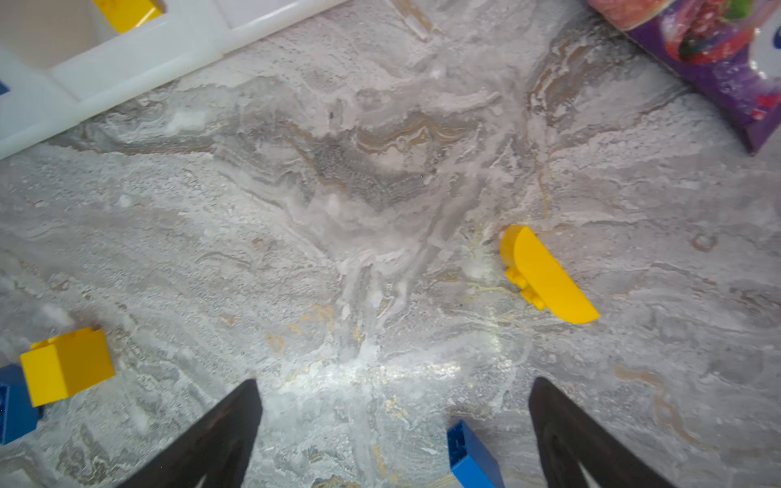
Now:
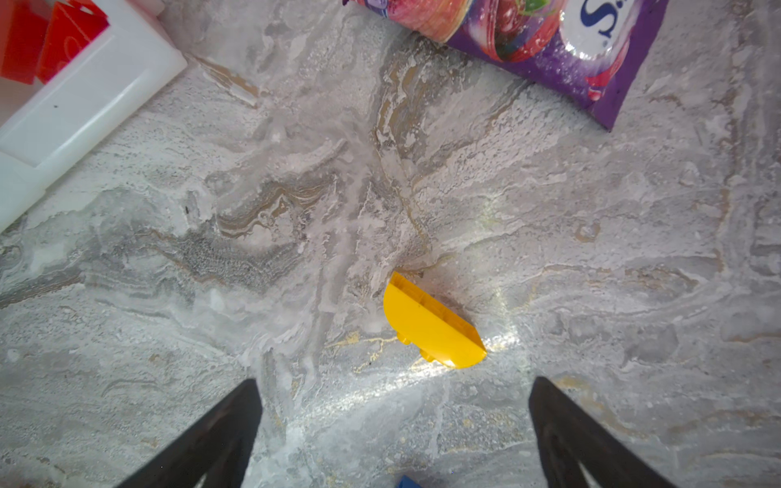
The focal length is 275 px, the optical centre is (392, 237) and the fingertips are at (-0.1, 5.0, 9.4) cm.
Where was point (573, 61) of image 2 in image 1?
[750, 77]
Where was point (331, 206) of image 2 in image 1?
[468, 150]
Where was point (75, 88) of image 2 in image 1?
out of view
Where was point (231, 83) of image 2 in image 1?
[409, 13]
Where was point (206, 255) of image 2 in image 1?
[336, 162]
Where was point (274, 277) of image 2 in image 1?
[394, 199]
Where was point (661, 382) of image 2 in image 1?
[735, 402]
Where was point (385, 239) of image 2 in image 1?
[509, 194]
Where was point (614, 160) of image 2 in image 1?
[748, 183]
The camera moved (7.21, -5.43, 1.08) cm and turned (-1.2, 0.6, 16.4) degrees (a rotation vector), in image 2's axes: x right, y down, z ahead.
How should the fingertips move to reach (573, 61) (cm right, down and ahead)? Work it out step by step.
Match in image 1: (750, 77)
Lens distortion: small
Corrected for the turn = (750, 77) rotated by (1.2, -0.6, -16.4) degrees = (688, -24)
Disparity in x = 688 − 573 = 115 px
Pixels from centre = 688 − 392 = 296 px
Depth = (focal length × move right − pixels from centre × move ahead) / disparity = (275 × 7.21 − 296 × 1.08) / 115 = (1982.75 − 319.68) / 115 = 1663.07 / 115 = 14.5 cm
Right of the camera ≈ 9.6 cm
Down from the camera ≈ -8.8 cm
Offset = (right, down, depth) − fingertips = (9.6, -8.8, 14.5) − (-0.1, 5.0, 9.4) = (9.7, -13.8, 5.1) cm
Is that point where the fingertips would close? no
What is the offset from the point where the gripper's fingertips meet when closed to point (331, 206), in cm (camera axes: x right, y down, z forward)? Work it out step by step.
Match in image 1: (468, 150)
Lens distortion: small
Corrected for the turn = (468, 150) rotated by (1.2, -0.6, -16.4) degrees = (437, 126)
Disparity in x = 437 − 331 = 106 px
Pixels from centre = 437 − 392 = 45 px
Depth = (focal length × move right − pixels from centre × move ahead) / disparity = (275 × 7.21 − 45 × 1.08) / 106 = (1982.75 − 48.6) / 106 = 1934.15 / 106 = 18.2 cm
Right of the camera ≈ -4.1 cm
Down from the camera ≈ -1.9 cm
Offset = (right, down, depth) − fingertips = (-4.1, -1.9, 18.2) − (-0.1, 5.0, 9.4) = (-4.0, -6.9, 8.8) cm
Is that point where the fingertips would close? no
